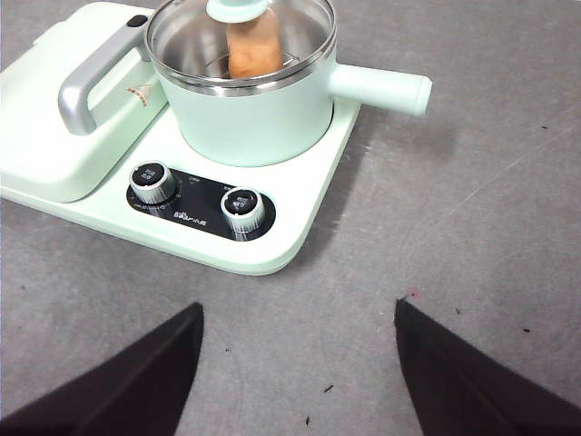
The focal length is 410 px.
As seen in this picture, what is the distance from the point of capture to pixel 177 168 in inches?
14.69

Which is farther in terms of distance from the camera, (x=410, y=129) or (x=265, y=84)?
(x=410, y=129)

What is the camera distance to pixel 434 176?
424 mm

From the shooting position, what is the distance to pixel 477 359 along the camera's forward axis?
86 mm

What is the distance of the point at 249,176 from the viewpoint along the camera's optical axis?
0.36 meters

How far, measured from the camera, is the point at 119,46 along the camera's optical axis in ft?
1.19

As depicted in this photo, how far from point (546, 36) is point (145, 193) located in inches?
21.78

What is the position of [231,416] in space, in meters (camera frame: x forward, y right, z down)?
(0.304, -0.049, 0.148)

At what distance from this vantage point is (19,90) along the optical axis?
15.57 inches

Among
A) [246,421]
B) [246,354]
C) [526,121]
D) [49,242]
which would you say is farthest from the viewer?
[526,121]

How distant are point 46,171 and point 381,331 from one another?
0.991 feet

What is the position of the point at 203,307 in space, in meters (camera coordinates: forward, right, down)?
(0.354, -0.081, 0.079)

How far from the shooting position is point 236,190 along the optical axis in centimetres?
33.1

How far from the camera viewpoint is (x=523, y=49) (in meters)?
0.54

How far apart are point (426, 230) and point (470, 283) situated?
6.3 centimetres

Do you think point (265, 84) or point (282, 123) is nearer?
point (265, 84)

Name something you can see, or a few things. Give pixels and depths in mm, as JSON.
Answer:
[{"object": "steamer", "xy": [253, 114], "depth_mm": 321}]

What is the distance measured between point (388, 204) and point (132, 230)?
9.38 inches
